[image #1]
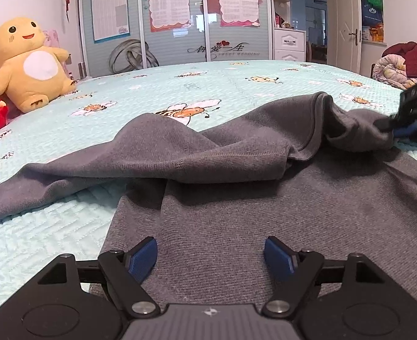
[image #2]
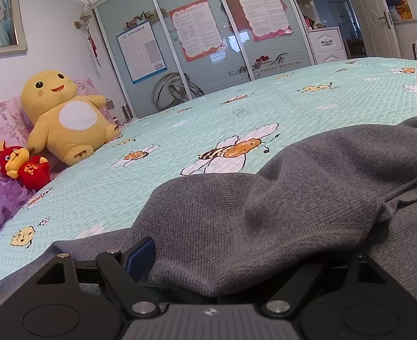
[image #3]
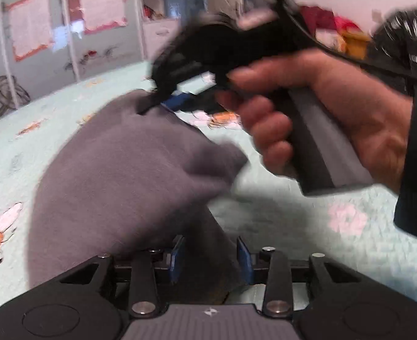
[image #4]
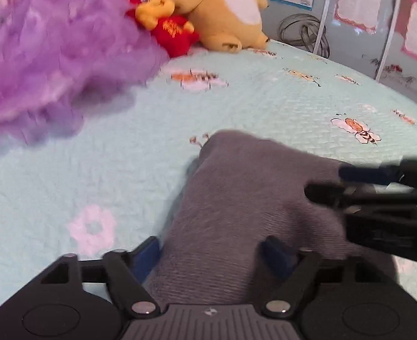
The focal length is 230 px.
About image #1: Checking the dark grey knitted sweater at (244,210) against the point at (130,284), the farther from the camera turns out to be the dark grey knitted sweater at (244,210).
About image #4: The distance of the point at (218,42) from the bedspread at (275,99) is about 46.0 centimeters.
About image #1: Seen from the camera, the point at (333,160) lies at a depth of 22.3 centimeters.
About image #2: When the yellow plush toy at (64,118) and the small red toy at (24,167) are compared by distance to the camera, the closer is the small red toy.
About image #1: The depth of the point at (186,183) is 19.5 centimeters.
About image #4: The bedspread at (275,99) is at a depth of 47.8 centimeters.
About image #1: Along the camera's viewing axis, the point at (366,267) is 7.1 centimeters out.
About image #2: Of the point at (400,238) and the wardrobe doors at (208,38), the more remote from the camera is the wardrobe doors at (208,38).
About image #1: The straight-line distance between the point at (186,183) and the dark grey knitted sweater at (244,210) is 5.5 centimeters.
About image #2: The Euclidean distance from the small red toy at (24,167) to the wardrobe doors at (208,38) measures 199.3 centimeters.
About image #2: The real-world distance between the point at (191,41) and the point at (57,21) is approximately 134.9 centimeters.
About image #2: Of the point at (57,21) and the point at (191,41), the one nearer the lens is the point at (57,21).
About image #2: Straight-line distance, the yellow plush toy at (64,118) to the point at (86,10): 155.7 centimeters.
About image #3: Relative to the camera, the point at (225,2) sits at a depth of 225.2 centimeters.
